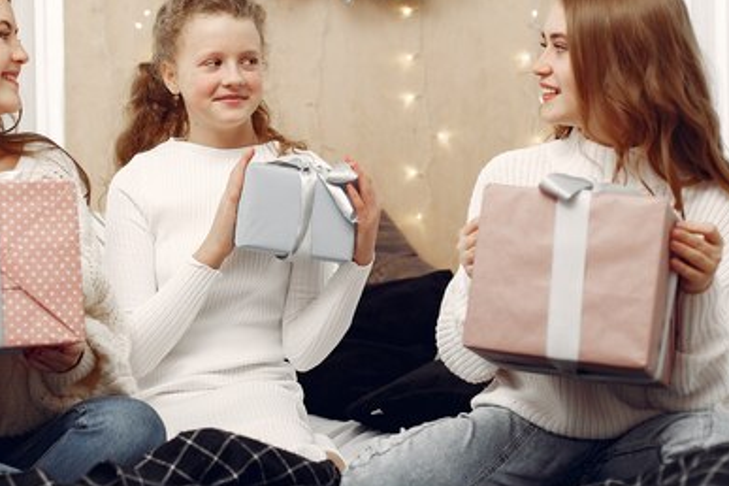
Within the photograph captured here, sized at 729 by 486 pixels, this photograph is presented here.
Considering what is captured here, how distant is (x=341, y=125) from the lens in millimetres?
3325

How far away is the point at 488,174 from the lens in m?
2.13

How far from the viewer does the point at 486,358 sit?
183 cm

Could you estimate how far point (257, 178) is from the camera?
2.07 metres

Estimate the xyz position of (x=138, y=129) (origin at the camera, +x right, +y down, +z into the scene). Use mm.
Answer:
(-448, -226, 2577)

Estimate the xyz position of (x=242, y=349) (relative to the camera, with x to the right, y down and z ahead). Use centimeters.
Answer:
(-21, 18, 226)

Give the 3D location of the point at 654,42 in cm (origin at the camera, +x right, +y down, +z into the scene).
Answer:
(45, -31, 204)

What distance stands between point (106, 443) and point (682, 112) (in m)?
1.00

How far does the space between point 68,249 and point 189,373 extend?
20.2 inches

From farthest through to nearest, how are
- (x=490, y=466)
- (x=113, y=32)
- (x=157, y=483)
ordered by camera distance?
(x=113, y=32), (x=490, y=466), (x=157, y=483)

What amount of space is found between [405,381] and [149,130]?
2.31ft

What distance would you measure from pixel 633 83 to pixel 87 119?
1678mm

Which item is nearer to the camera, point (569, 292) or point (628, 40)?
point (569, 292)

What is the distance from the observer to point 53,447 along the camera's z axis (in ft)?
6.20

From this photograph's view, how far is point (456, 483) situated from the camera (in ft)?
6.29

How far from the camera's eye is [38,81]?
3.30m

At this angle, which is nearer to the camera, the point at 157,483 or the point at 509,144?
the point at 157,483

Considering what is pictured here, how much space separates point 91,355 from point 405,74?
158 cm

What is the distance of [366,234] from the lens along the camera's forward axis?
84.6 inches

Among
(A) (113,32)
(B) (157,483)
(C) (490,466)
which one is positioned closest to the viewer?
(B) (157,483)

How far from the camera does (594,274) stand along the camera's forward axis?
5.52 feet

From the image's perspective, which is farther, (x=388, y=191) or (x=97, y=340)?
(x=388, y=191)

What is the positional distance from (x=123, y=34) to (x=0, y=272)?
166cm
